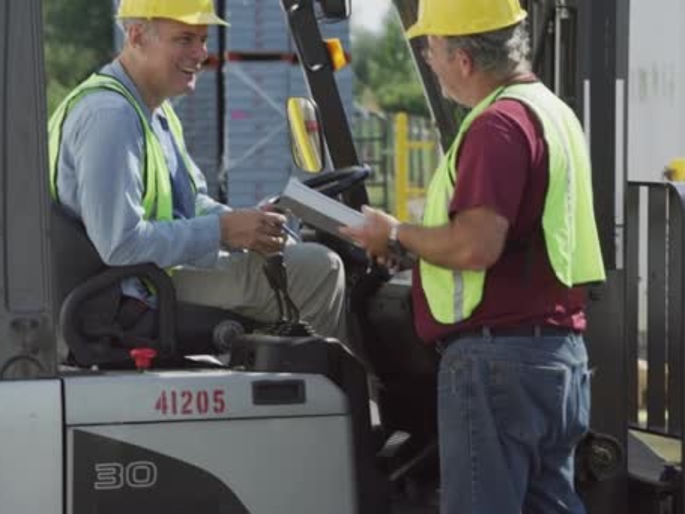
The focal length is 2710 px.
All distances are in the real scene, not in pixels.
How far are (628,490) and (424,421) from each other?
2.29 ft

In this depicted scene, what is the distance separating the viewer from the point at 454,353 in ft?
21.1

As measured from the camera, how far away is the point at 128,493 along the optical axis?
6427mm

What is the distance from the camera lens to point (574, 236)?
6486 mm

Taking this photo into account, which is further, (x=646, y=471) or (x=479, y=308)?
(x=646, y=471)

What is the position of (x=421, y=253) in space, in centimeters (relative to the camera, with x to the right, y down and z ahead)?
(18, -1, 636)

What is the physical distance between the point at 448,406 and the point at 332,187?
3.60ft

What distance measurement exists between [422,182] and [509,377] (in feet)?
116

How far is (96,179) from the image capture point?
6678 millimetres

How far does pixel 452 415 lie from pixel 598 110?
1.37m

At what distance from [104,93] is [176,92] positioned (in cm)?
66

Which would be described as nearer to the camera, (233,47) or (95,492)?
(95,492)

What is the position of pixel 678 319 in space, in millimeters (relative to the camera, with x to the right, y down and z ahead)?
(937, 174, 7569)

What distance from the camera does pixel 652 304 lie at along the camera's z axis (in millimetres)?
7770

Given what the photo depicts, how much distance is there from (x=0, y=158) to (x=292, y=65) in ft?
63.0

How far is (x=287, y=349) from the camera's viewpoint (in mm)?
6796

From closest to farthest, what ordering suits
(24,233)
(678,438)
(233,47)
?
(24,233) → (678,438) → (233,47)

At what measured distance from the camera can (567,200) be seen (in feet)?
20.9

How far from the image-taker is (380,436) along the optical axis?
26.0 ft

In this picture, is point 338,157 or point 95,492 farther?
point 338,157

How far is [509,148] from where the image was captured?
20.2ft

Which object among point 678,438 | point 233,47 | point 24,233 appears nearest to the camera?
point 24,233

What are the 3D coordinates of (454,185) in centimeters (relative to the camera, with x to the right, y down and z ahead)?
(26, -17, 635)
